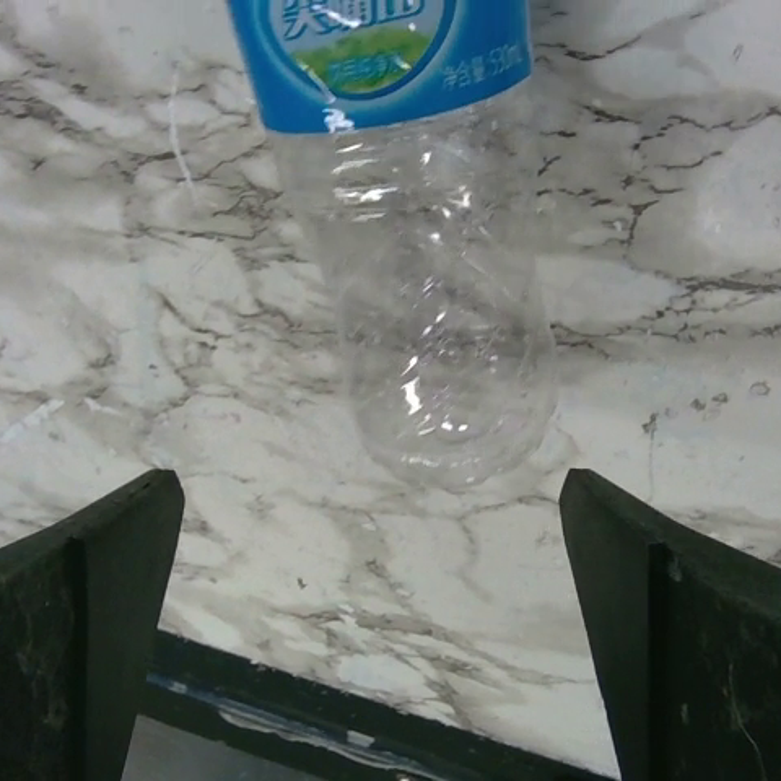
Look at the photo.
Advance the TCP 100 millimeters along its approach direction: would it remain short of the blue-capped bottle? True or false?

false

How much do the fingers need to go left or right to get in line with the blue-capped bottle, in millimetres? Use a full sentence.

I need to move sideways to line up with the blue-capped bottle, and the move is 5 millimeters to the right.

